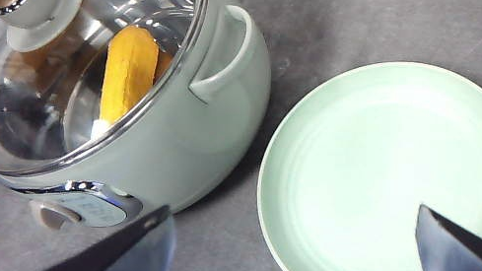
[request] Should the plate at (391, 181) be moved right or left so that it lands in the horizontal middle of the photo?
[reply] left
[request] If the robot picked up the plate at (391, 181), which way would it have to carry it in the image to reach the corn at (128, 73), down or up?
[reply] up
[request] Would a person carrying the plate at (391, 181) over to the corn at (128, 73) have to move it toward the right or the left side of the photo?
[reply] left
